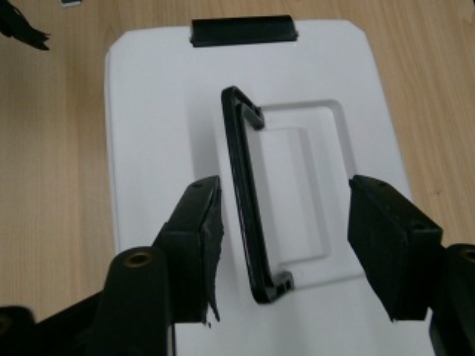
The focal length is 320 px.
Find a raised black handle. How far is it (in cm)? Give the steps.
Pixel: (245, 193)
Endpoints: (236, 88), (274, 300)
Size in the image = √((274 - 236)² + (300 - 88)²) = 215 px
Real size ≈ 10.8 cm
Distance = focal length × real size / size in the image = 320 × 10.8 / 215 = 16.1 cm
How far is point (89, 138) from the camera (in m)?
0.33
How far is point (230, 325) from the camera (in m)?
0.17
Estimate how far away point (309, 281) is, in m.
0.18
